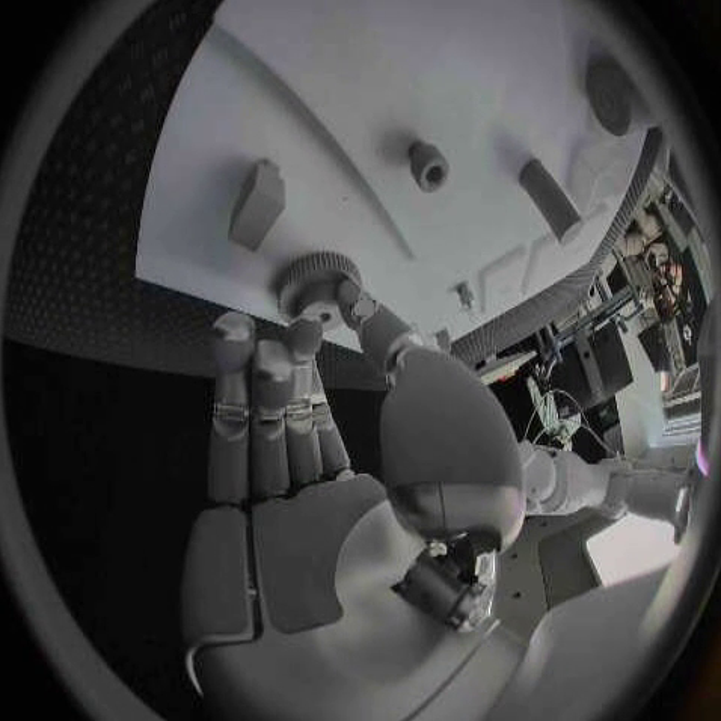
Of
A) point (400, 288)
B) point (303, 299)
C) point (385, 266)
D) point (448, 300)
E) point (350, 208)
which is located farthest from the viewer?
point (448, 300)

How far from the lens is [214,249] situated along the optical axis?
0.084 metres

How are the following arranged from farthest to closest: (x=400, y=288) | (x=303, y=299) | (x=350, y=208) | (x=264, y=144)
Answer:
(x=400, y=288), (x=303, y=299), (x=350, y=208), (x=264, y=144)

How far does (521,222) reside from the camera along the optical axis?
0.109m

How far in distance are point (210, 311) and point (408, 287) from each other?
0.521 ft

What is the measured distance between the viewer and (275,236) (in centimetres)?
9.2

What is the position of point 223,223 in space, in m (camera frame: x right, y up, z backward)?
(-0.065, 0.053, -0.075)

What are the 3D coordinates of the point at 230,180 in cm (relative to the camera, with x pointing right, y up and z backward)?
(-5.3, 6.0, -6.0)

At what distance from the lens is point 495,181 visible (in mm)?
76

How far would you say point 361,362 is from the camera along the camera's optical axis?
305 millimetres

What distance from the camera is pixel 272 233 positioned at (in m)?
0.090

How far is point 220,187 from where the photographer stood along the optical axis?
0.200 ft

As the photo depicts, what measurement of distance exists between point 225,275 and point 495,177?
0.510 feet

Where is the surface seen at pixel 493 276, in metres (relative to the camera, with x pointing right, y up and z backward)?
(0.131, 0.065, -0.168)

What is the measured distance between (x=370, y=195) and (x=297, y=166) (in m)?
0.037

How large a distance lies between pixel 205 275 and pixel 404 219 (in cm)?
11.5

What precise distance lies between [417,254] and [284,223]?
78mm

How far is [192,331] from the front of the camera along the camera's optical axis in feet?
0.431

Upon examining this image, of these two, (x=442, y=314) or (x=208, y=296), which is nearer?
(x=208, y=296)

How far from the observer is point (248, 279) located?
110 mm

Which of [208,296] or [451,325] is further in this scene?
[451,325]

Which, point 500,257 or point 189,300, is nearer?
point 189,300
